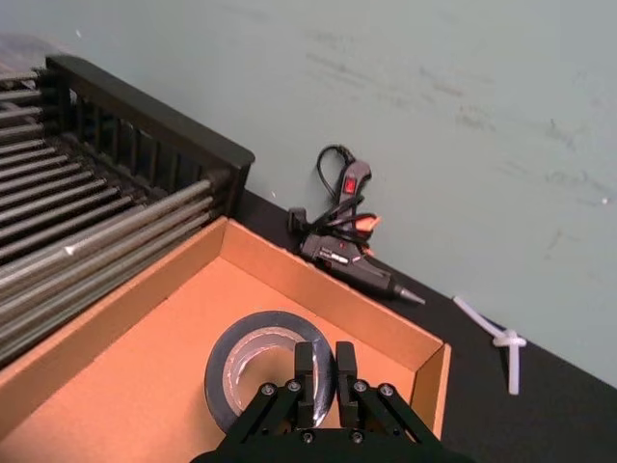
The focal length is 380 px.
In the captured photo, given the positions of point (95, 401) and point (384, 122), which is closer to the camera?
point (95, 401)

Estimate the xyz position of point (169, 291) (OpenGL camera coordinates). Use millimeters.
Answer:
(-102, -39, -273)

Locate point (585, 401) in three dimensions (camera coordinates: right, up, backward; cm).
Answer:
(24.2, -14.5, -33.2)

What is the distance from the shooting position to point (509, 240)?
335 millimetres

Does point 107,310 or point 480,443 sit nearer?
point 107,310

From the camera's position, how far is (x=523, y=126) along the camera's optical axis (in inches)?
11.52

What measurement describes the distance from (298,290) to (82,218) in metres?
0.178

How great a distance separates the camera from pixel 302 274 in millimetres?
299

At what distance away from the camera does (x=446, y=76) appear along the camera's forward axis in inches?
11.79

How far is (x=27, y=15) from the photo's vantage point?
1.522 feet

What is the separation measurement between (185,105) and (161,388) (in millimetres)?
312

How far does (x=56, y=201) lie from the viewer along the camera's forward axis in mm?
302

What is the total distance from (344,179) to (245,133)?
0.129 metres

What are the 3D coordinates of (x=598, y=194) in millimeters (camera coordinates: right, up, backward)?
(223, 33, -293)

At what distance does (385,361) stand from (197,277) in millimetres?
161

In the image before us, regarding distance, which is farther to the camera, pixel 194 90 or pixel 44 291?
pixel 194 90

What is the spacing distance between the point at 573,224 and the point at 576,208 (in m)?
0.014

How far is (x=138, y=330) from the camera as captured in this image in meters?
0.247

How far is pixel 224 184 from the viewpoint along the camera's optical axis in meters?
0.284

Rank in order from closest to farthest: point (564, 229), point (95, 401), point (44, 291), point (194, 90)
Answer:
point (44, 291)
point (95, 401)
point (564, 229)
point (194, 90)

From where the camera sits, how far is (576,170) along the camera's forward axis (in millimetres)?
291

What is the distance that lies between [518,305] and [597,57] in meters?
0.213

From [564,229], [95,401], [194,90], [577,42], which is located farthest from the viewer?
[194,90]
